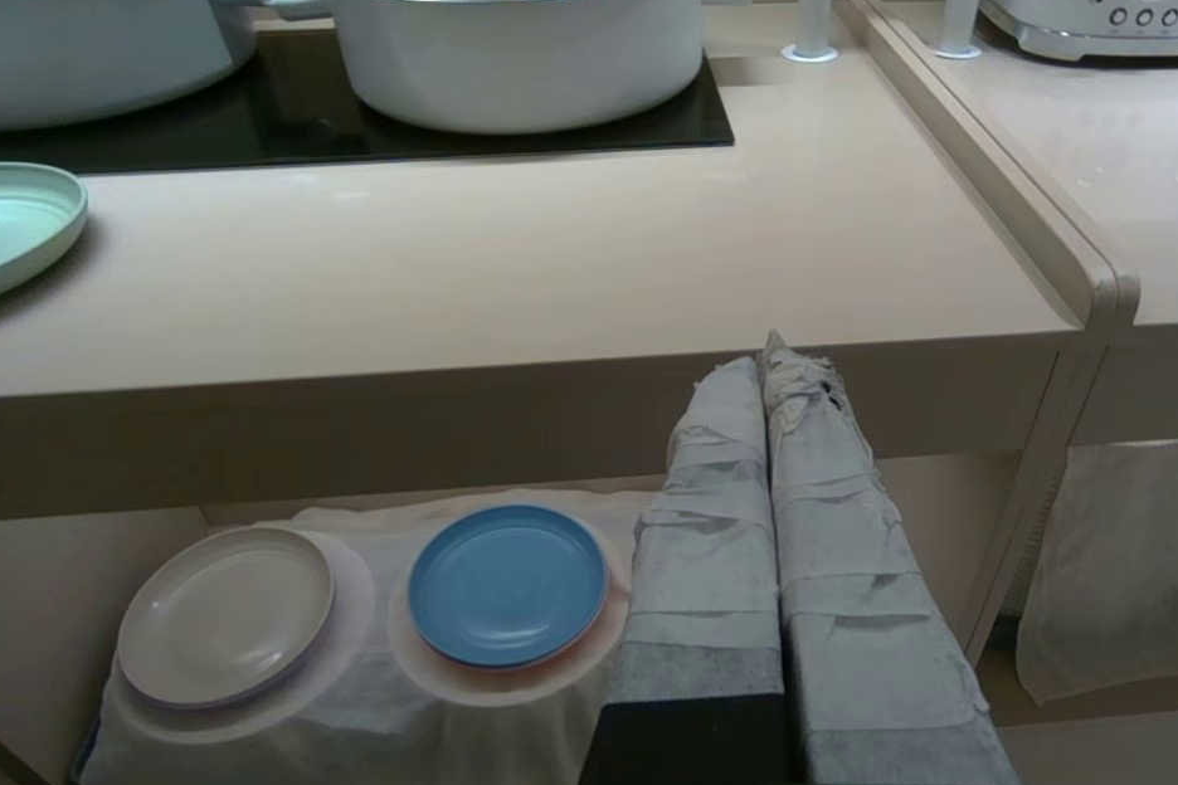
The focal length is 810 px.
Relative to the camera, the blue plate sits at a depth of 31.7 in.
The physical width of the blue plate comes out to 7.4 in.
